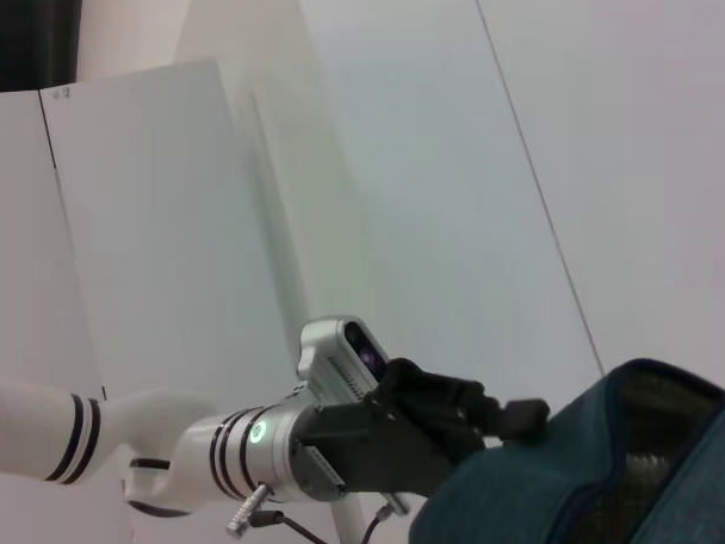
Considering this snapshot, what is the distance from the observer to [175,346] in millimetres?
1384

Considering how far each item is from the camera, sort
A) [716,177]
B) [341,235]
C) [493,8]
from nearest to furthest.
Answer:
[716,177] < [493,8] < [341,235]

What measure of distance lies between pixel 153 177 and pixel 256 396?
1.556 ft

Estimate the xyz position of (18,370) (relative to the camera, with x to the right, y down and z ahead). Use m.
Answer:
(-0.629, 0.180, 1.337)

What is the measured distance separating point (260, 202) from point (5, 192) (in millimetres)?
473

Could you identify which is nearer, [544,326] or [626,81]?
[626,81]

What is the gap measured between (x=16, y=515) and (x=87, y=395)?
0.775ft

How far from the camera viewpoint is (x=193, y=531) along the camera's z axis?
4.382ft

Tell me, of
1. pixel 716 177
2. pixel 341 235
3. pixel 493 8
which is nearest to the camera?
pixel 716 177

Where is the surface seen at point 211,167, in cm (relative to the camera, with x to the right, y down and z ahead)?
(-30.0, -20.8, 144.2)

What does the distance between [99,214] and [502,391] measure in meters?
0.91

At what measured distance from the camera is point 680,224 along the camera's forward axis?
0.58m

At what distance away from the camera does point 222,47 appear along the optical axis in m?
1.45

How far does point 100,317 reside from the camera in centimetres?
137.2

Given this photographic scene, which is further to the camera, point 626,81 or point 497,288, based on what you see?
point 497,288

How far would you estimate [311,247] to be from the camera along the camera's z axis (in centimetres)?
126.0

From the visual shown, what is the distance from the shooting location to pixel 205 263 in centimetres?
141.3

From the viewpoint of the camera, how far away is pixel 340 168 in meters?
1.10

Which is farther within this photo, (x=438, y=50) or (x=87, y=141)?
(x=87, y=141)

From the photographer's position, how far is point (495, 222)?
2.588 ft

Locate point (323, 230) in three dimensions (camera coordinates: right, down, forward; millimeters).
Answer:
(-64, -69, 1198)

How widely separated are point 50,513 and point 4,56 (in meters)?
2.54

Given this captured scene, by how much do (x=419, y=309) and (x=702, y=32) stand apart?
521 millimetres
